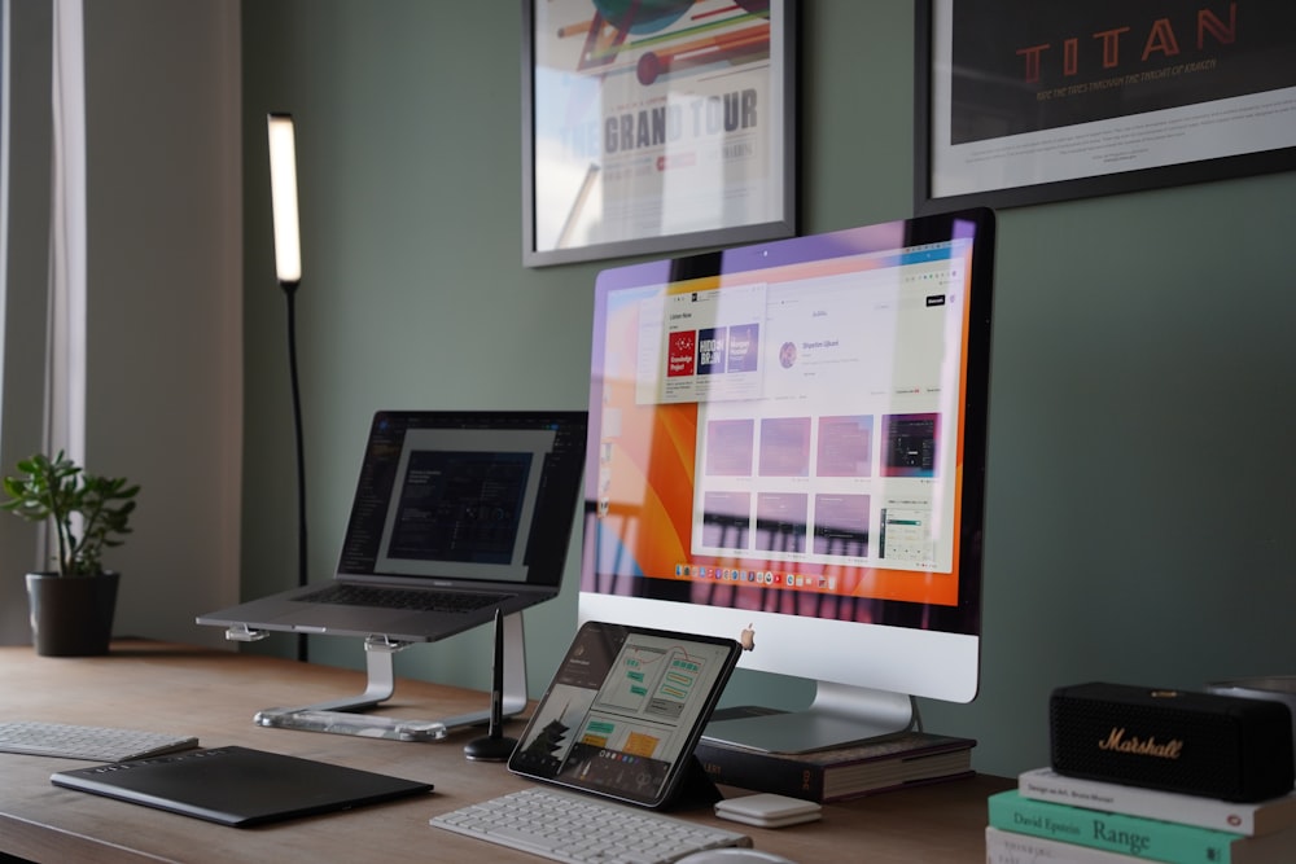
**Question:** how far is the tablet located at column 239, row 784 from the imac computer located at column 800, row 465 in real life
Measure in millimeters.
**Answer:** roughly 588 mm

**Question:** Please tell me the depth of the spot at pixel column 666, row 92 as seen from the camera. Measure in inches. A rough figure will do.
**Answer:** Looks like 94 in.

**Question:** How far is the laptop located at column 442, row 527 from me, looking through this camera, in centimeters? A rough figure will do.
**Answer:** About 228 cm from the camera.

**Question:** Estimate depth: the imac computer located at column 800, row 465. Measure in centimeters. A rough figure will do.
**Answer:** Roughly 193 cm.

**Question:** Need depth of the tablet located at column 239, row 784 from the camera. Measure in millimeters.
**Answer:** It's about 1842 mm away.

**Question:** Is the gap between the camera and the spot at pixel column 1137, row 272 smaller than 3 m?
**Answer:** Yes

